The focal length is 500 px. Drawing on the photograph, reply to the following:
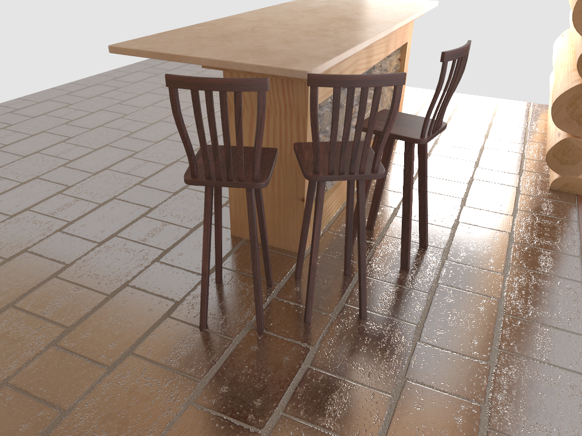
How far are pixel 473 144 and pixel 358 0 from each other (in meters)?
1.79

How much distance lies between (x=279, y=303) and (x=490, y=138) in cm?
341

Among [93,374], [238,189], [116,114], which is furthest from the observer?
[116,114]

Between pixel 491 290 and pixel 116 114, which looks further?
pixel 116 114

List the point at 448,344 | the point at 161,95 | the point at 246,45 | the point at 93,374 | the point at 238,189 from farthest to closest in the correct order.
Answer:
the point at 161,95 > the point at 238,189 > the point at 246,45 > the point at 448,344 > the point at 93,374

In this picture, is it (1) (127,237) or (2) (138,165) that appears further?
(2) (138,165)

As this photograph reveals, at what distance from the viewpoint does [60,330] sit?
260 centimetres

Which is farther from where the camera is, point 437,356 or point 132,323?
point 132,323

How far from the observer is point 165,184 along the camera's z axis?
410 centimetres

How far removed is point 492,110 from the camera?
602cm

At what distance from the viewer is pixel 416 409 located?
2211mm

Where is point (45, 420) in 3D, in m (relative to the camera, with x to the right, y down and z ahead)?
(-1.04, 0.86, 2.12)

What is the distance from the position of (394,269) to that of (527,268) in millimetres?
848

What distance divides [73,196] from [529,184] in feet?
12.2

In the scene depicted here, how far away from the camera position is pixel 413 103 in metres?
6.20

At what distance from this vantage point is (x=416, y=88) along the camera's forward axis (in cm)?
680

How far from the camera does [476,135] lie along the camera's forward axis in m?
5.24

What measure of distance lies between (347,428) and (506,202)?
8.33 ft

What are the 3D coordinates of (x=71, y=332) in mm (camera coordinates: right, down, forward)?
(-1126, 589, 2590)

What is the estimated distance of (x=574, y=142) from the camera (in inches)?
155

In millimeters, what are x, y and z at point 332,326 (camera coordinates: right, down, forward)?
(221, 573, 2666)

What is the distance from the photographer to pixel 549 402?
7.39 feet

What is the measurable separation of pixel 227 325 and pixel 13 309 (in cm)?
118
